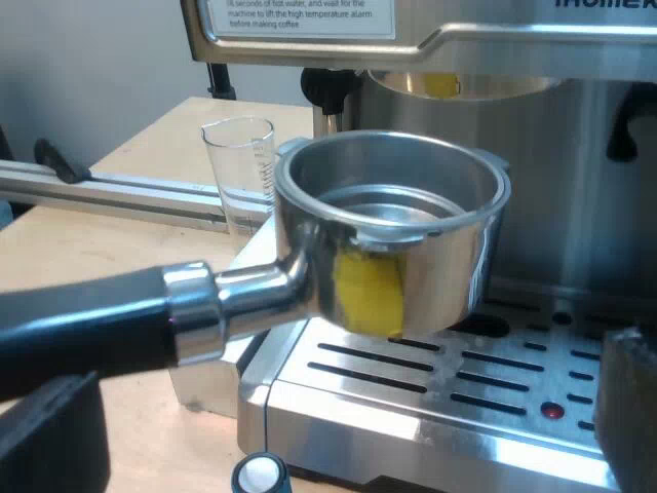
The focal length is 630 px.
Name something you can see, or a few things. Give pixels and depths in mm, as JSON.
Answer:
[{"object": "holder", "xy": [400, 247], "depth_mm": 143}]

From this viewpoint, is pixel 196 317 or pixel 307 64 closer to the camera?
pixel 196 317

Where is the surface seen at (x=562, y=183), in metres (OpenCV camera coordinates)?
(0.122, -0.040, 0.342)

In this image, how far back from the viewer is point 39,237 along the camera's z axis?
1.890 ft

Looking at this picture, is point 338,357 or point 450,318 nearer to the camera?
point 450,318

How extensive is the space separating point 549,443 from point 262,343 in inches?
6.66

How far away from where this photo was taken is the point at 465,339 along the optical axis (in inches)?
13.75

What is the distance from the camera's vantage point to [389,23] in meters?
0.210

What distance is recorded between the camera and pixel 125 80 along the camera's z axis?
137.7 cm

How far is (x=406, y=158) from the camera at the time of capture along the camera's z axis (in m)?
0.189

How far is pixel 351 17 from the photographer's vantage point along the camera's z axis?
0.213 metres

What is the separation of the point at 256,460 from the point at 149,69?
1221 millimetres

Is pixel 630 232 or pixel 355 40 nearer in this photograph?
pixel 355 40

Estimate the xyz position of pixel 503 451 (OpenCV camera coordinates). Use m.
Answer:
(0.077, 0.090, 0.293)

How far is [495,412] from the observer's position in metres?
0.308

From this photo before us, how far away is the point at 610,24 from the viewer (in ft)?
0.620

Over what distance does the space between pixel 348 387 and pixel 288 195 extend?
0.196 m

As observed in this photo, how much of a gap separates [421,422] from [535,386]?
6.2 centimetres
